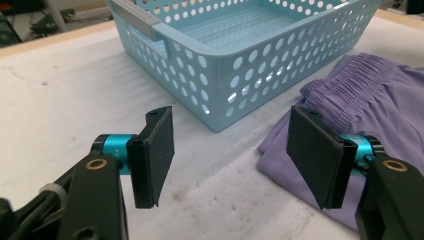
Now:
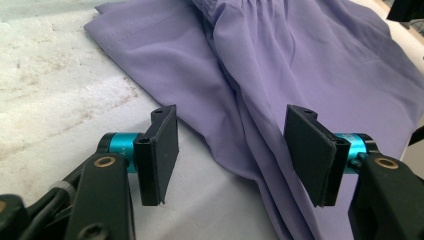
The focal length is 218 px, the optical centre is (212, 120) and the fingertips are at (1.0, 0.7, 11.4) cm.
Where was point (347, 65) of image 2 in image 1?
out of view
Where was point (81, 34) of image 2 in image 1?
[255, 170]
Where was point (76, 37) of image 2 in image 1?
[253, 174]
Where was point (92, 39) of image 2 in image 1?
[264, 173]
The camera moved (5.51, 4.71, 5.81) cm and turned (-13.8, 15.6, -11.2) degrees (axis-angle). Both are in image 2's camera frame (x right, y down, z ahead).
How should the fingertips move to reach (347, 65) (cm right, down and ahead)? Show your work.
Match in image 1: out of view, so can't triangulate
Depth by eye ≈ 18.1 cm
Right of the camera ≈ 11.4 cm
Down from the camera ≈ -4.6 cm
Offset = (right, down, depth) - fingertips = (11.4, -4.6, 18.1) - (1.0, 0.7, 11.4) = (10.4, -5.3, 6.7) cm
Between the fingers? no
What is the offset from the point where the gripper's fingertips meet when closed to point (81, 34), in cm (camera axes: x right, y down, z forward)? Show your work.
Match in image 1: (255, 170)
Lens distortion: small
Corrected for the turn = (255, 170) rotated by (13.8, -15.6, 11.2) degrees = (190, 118)
Parallax in x = 190 - 81 = 109 px
Pixels from centre = 190 - 212 = -22 px
Depth = (focal length × move right - pixels from centre × move ahead) / parallax = (218 × 5.51 - (-22) × 5.81) / 109 = (1201.18 - (-127.82)) / 109 = 1329 / 109 = 12.2 cm
Right of the camera = (x - centre x) × depth / focal length = (81 - 212) × 12.2 / 218 = -7.3 cm
Down from the camera = (y - centre y) × depth / focal length = (34 - 120) × 12.2 / 218 = -4.8 cm
Offset = (right, down, depth) - fingertips = (-7.3, -4.8, 12.2) - (1.0, 0.7, 11.4) = (-8.3, -5.5, 0.8) cm
Between the fingers? no
